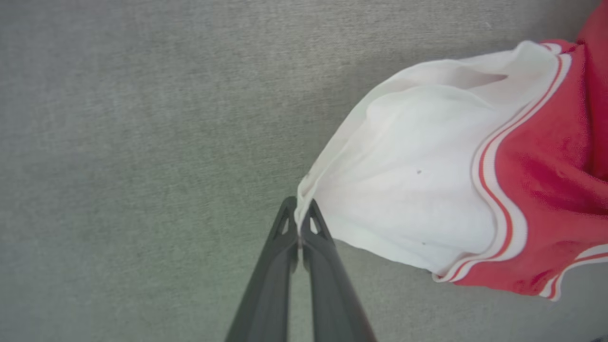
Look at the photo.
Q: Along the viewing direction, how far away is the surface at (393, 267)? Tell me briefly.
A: It's roughly 14.3 cm from the lens.
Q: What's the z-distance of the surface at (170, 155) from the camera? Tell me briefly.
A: Roughly 12.4 cm from the viewpoint.
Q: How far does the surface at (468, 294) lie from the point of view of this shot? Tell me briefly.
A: Close to 15.2 cm.
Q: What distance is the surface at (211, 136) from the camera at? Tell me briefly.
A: It's 12.5 cm away.
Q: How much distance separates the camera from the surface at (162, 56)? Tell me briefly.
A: 12.3 cm from the camera.
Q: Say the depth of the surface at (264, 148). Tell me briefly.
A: It's about 12.7 cm away.
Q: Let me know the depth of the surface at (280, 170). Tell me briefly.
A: It's roughly 12.9 cm from the lens.
